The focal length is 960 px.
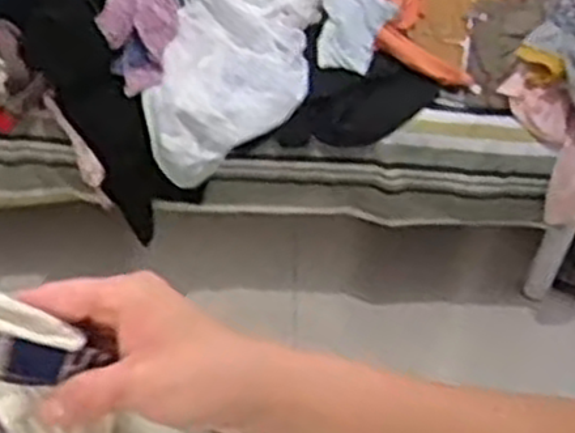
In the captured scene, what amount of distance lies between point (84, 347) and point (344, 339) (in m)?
1.700

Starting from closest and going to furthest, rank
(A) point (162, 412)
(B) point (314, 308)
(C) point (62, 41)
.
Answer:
(A) point (162, 412) → (C) point (62, 41) → (B) point (314, 308)

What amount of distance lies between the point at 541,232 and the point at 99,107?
2.888 ft

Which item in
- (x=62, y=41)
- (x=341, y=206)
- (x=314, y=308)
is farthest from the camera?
(x=314, y=308)

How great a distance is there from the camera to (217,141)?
175.4cm

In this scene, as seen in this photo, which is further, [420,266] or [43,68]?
[420,266]

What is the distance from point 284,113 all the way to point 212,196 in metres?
0.223

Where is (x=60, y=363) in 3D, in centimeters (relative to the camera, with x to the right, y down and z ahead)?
(-10.8, 6.9, 46.2)

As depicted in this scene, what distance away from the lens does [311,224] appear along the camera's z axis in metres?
1.918

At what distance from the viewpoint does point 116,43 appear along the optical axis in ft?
5.703

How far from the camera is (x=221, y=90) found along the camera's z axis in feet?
5.810

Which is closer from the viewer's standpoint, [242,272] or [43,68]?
[43,68]

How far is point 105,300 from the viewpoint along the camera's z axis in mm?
469

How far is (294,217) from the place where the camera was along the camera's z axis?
1.906 metres

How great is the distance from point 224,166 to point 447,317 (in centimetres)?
62.7

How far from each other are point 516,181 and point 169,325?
1.434 metres

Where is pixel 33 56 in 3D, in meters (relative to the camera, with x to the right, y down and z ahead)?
(-0.451, -0.283, 1.689)

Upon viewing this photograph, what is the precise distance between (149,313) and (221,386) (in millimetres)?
48

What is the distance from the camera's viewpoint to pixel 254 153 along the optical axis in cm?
178.6

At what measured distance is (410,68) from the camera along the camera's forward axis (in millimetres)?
1847

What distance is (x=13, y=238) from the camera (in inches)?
78.58

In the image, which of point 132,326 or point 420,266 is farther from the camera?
point 420,266

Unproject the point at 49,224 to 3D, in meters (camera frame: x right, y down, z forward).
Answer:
(-0.487, 0.016, 1.963)
